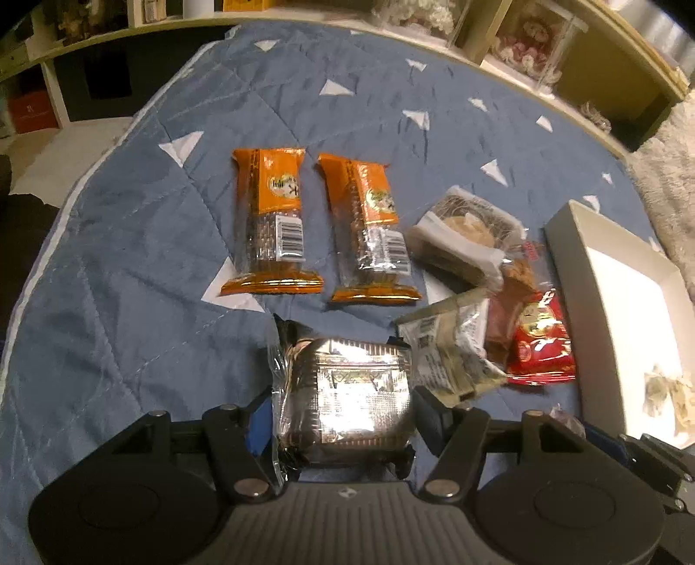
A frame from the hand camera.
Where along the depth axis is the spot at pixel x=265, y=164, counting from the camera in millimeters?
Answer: 201
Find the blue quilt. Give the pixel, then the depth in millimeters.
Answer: x=130, y=244, 175mm
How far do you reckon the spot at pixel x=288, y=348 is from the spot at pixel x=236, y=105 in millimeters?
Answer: 252
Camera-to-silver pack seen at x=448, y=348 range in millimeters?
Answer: 175
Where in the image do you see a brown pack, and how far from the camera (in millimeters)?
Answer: x=500, y=322, 204mm
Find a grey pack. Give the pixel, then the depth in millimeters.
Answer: x=469, y=230, 225mm
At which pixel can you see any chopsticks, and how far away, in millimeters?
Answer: Not found.
